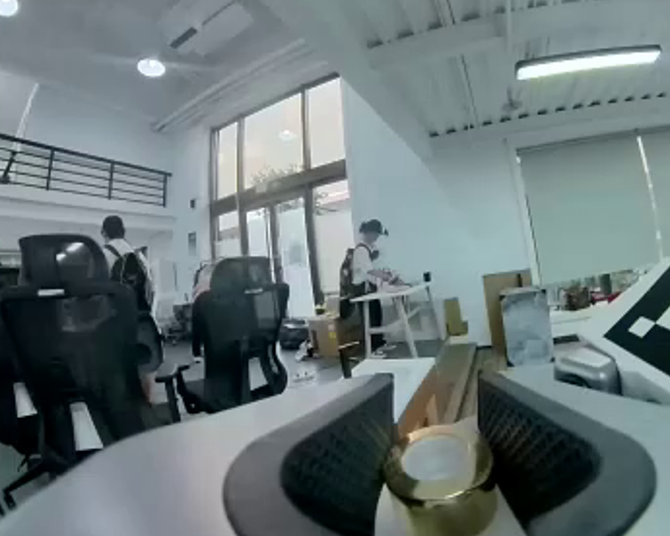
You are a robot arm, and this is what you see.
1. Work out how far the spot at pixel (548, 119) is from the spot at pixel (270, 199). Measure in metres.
4.525 m.
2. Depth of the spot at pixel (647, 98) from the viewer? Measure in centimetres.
189.1 cm.
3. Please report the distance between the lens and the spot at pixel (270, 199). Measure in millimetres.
5223 mm.
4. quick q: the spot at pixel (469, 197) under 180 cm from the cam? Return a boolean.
False
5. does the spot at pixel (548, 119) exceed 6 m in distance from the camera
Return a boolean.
False
